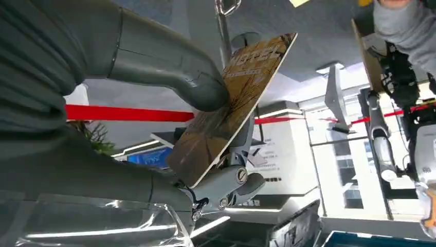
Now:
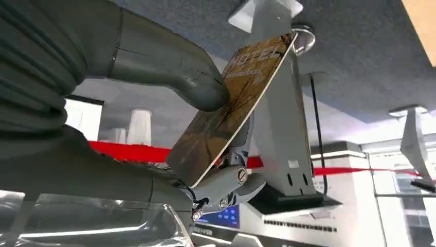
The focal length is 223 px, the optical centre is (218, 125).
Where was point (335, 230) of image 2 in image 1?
[280, 179]
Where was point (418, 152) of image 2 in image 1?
[338, 105]
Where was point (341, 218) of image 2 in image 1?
[284, 168]
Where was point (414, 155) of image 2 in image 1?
[335, 108]
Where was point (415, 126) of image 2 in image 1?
[335, 82]
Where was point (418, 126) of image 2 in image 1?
[338, 81]
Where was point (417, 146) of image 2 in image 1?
[337, 99]
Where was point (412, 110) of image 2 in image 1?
[333, 67]
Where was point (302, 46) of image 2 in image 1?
[230, 5]
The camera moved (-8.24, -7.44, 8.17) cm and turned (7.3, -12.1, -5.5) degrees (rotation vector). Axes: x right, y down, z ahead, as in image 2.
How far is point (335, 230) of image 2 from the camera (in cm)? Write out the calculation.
In image 1: (280, 179)
Lens distortion: small
With the camera's turn undone = (280, 179) rotated by (-7.3, 12.1, 5.5) degrees = (331, 226)
Shift in x = 331 - 335 = -4 px, too small to triangulate
Estimated depth ≈ 456.2 cm
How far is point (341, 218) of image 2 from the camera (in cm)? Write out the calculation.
In image 1: (284, 168)
Lens distortion: small
With the camera's turn undone = (284, 168) rotated by (-7.3, 12.1, 5.5) degrees = (337, 213)
Shift in y = 213 - 218 = -5 px, too small to triangulate
Estimated depth ≈ 455.6 cm
